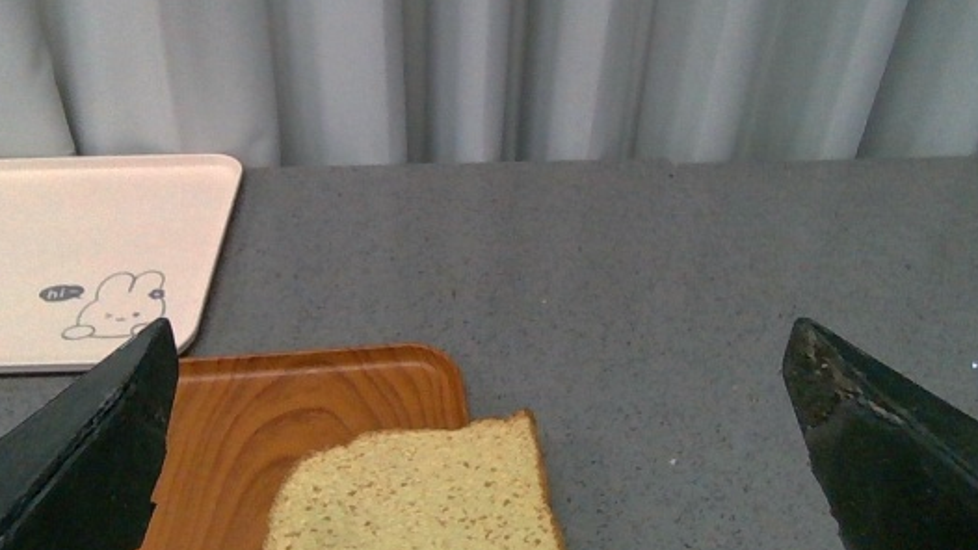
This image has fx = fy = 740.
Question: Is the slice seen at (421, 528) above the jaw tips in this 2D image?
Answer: no

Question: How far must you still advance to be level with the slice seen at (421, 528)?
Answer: 5.8 inches

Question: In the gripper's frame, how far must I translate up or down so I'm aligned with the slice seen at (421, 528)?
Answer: 10.2 inches down

